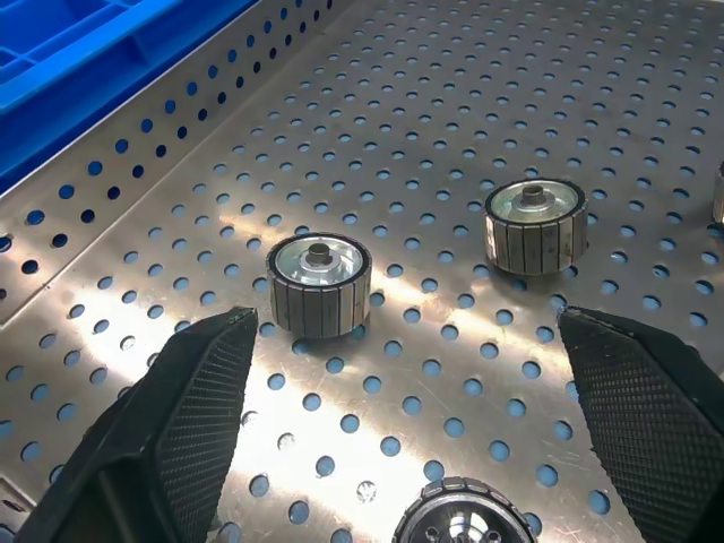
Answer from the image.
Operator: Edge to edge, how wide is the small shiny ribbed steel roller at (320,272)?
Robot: 3.7 centimeters
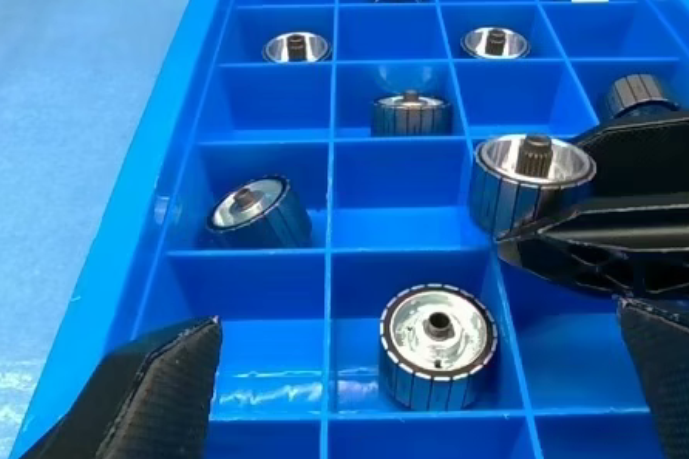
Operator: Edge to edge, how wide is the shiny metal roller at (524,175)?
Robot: 3.7 centimeters
